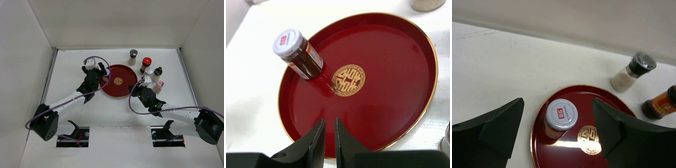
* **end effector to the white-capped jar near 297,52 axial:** 7.1 in
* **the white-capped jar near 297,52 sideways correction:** left by 2.4 in
